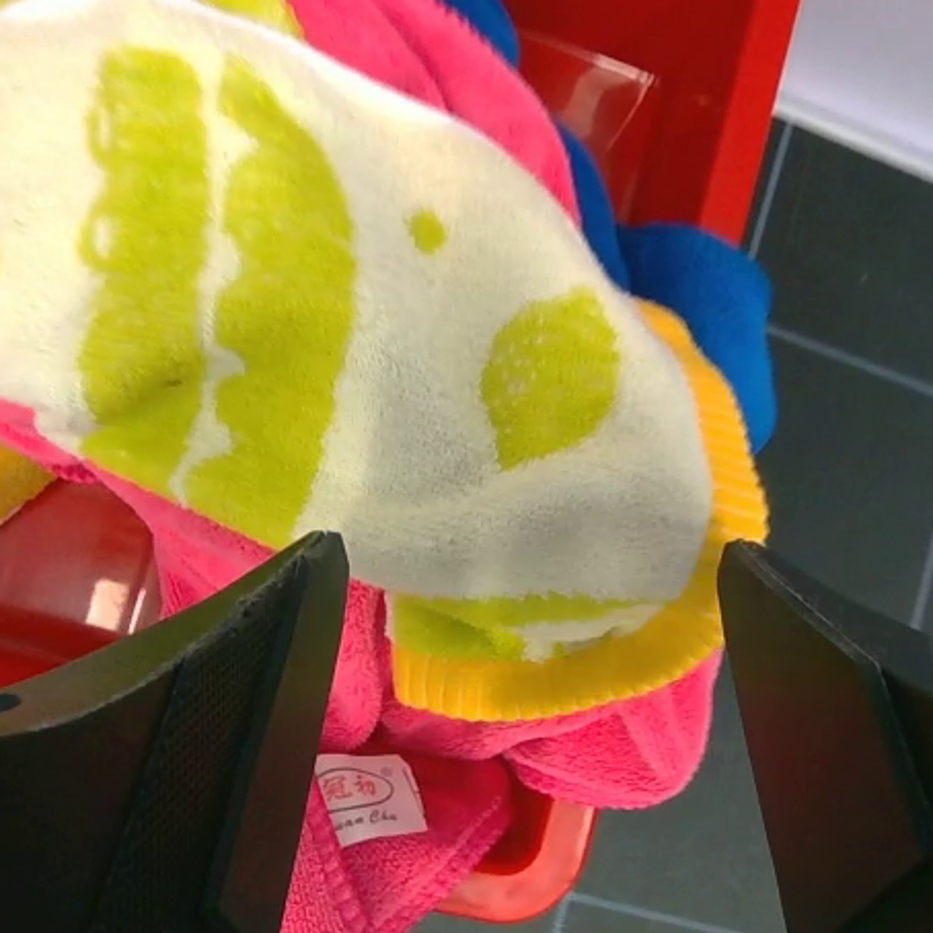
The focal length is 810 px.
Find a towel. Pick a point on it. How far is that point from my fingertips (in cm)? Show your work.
Where the fingertips would meet: pixel (532, 559), depth ≈ 14.9 cm
Towel: pixel (432, 385), depth ≈ 15.8 cm
Forward = object depth - fingertip depth = 15.8 - 14.9 = 0.9 cm
Right of the fingertips ≈ -2.0 cm
Down from the fingertips ≈ -3.3 cm
Straight-line distance = √(forward² + right² + down²) = √(0.9² + (-2.0)² + (-3.3)²) = 4.0 cm
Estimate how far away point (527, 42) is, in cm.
28.8
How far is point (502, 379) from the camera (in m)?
0.163
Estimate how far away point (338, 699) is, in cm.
19.9
